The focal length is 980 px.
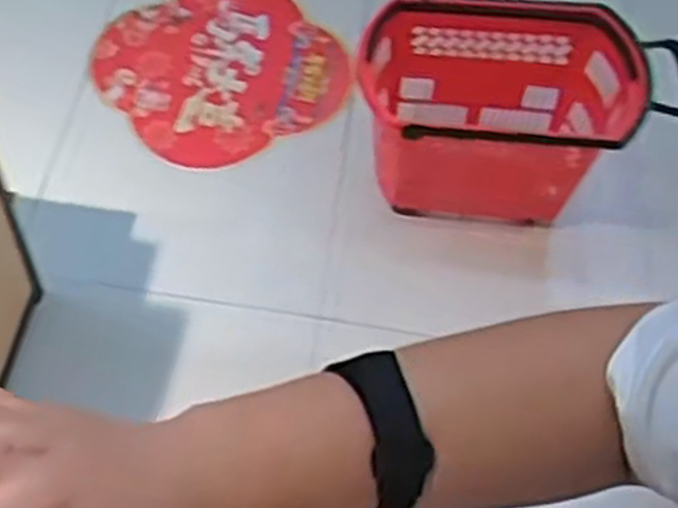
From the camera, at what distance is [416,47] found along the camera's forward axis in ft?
5.57

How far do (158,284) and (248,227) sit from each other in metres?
0.19

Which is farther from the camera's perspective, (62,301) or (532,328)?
(62,301)

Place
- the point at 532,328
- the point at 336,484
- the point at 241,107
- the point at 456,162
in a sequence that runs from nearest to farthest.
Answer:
the point at 336,484 → the point at 532,328 → the point at 456,162 → the point at 241,107

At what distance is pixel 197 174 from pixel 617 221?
0.77m

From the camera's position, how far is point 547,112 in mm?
1769

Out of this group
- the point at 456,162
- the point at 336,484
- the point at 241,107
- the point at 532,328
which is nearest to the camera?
the point at 336,484

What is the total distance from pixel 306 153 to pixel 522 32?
442 mm

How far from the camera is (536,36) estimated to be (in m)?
1.67

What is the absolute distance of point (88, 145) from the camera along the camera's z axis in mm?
1862

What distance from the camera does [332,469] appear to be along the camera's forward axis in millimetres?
438

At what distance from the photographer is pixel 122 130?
1916 mm

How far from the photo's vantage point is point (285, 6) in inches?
81.90

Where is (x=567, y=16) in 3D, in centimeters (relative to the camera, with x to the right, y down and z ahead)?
(37.9, -39.6, 165.1)

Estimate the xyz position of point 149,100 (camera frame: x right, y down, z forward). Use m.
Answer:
(-0.386, -0.311, 1.953)

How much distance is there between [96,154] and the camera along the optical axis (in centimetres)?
185.3

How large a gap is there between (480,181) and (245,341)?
49.8 centimetres

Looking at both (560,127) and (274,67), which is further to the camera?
(274,67)

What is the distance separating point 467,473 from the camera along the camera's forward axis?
1.591 feet

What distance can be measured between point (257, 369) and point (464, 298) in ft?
1.27

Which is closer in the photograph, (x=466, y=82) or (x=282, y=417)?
(x=282, y=417)

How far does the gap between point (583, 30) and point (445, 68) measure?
0.23m

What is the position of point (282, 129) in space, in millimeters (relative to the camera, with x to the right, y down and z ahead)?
(-109, -244, 1902)
